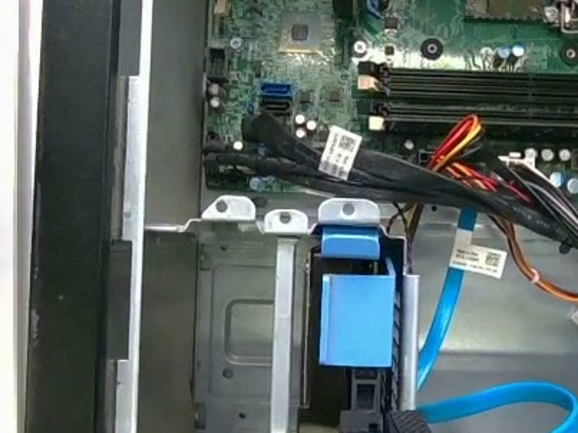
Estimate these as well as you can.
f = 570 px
Q: distance from camera to the disk at <359, 320>?
A: 16.1 centimeters
Q: How far does the point at <392, 393> lie from the point of view of this shot?
A: 16.9 centimeters
Q: Need the closer of the point at <35, 254> and the point at <207, 296> to the camera.
A: the point at <35, 254>
Q: Between the point at <327, 33> and the point at <392, 393>, what's the distance?
A: 20.4 centimeters
Q: How far does the point at <399, 155> sit from the point at <207, 296>?
A: 13.1 centimeters
Q: Say which is nearer to the lens: the point at <353, 412> or the point at <399, 155>.
A: the point at <353, 412>
